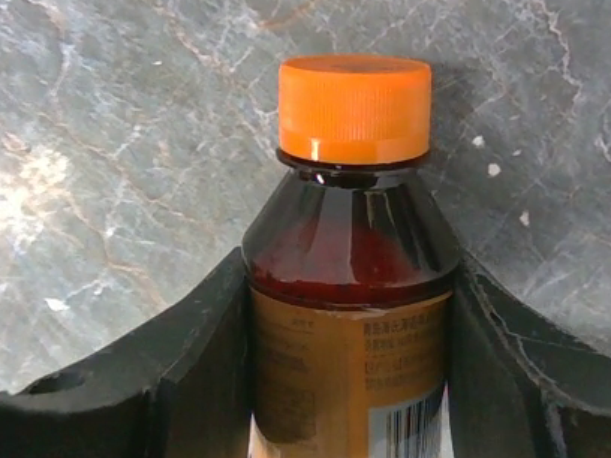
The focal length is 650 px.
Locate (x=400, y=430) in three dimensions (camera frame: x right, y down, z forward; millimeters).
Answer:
(18, 37, 122)

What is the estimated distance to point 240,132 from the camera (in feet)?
0.524

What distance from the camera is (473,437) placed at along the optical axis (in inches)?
4.28

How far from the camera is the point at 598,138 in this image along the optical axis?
13.4 centimetres

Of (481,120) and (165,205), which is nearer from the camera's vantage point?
(481,120)

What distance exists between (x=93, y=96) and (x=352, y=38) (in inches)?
2.77

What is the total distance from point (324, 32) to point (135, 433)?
104 mm

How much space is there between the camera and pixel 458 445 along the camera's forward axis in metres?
0.125

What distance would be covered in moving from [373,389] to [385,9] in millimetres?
80

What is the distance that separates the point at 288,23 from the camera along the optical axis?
0.146 metres

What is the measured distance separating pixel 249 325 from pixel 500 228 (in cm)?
6.3

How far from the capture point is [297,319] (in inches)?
4.57

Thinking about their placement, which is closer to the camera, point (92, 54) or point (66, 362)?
point (92, 54)

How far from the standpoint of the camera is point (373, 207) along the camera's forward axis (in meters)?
0.115

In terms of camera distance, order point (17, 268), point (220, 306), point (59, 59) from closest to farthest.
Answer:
point (220, 306) → point (59, 59) → point (17, 268)

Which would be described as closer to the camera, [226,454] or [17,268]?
[226,454]

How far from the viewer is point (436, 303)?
11.8 cm

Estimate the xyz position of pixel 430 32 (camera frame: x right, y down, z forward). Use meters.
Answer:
(0.027, -0.043, 0.137)

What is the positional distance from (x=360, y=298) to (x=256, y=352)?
0.082 ft

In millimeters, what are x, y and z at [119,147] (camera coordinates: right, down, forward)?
(-48, -22, 172)

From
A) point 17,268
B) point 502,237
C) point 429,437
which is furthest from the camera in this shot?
point 17,268

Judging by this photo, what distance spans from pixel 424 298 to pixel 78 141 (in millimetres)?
107

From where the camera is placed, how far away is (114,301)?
0.624 ft
